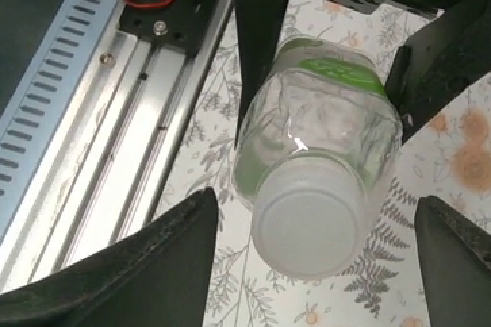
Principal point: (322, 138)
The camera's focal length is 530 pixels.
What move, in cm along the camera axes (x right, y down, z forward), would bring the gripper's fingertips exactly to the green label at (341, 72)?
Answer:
(0.9, -4.5, 5.7)
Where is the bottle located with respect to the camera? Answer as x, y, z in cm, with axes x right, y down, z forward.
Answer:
(-0.1, 0.5, 16.5)
